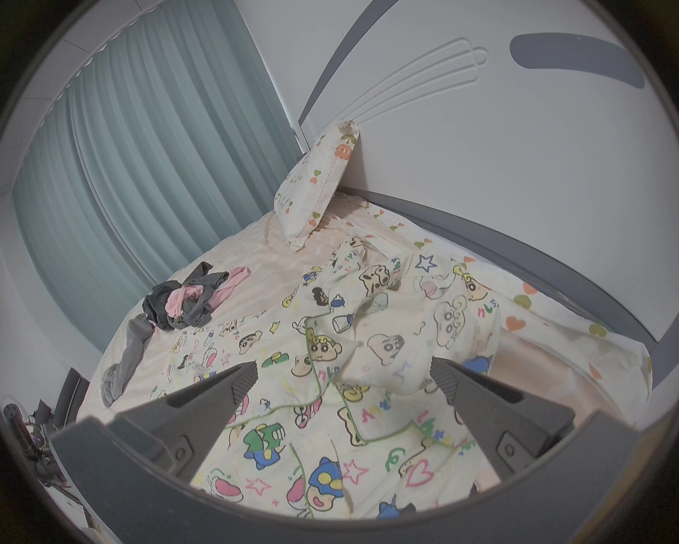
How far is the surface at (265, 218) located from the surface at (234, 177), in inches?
about 24.0 inches

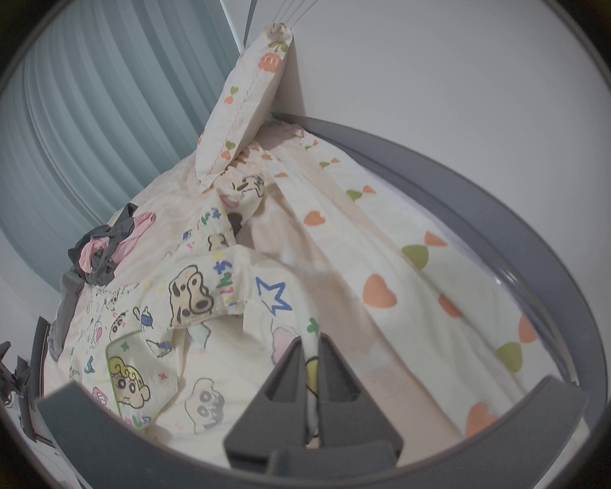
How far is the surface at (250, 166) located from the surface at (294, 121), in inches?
about 12.7 inches

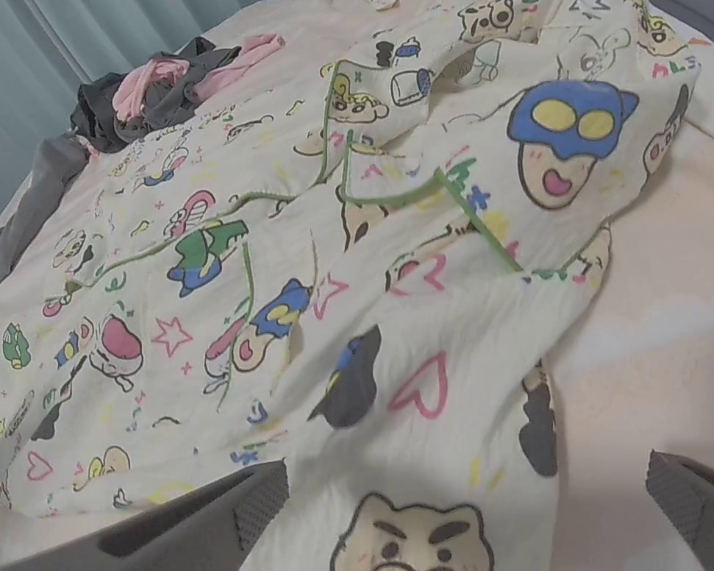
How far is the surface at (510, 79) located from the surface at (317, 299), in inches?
about 7.2 inches

